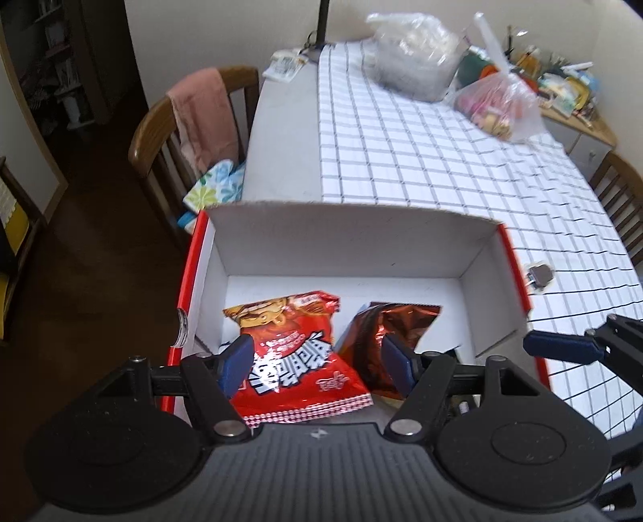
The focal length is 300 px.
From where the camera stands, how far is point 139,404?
0.061 meters

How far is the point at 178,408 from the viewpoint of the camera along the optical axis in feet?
0.512

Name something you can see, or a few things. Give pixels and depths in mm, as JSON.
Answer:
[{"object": "red bag", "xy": [293, 353], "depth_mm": 210}]

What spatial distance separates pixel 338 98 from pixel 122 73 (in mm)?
2602

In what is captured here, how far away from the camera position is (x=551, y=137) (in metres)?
0.601

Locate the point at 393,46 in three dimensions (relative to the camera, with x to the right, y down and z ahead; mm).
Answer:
(165, -483, 512)

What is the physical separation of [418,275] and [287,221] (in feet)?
0.542

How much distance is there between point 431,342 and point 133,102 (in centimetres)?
288.6

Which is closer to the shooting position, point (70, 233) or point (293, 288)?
point (293, 288)

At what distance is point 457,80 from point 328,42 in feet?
1.243

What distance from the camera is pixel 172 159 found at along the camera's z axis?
1.881 feet

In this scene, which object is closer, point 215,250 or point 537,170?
point 215,250

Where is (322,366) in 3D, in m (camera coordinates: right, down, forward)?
(0.003, 0.069, 0.203)

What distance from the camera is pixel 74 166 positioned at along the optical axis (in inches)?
61.08

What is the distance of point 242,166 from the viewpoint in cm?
73.5

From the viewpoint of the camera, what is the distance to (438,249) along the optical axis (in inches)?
11.39

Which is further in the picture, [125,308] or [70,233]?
[70,233]

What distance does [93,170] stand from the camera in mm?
1505
